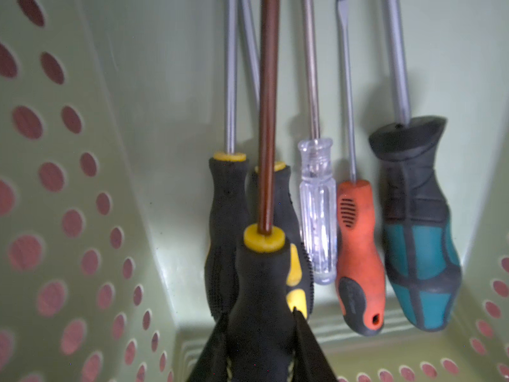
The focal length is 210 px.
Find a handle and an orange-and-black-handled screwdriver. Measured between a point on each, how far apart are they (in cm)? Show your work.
Handle: pixel (422, 261), depth ≈ 10.4 cm
Orange-and-black-handled screwdriver: pixel (361, 279), depth ≈ 11.5 cm
Gap in the image plane ≈ 2.8 cm
Depth gap = 11.5 - 10.4 = 1.1 cm
Distance = √(gap in the image plane² + depth gap²) = √(2.8² + 1.1²) = 3.0 cm
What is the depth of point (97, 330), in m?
0.078
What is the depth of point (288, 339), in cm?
6.4
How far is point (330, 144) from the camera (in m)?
0.104
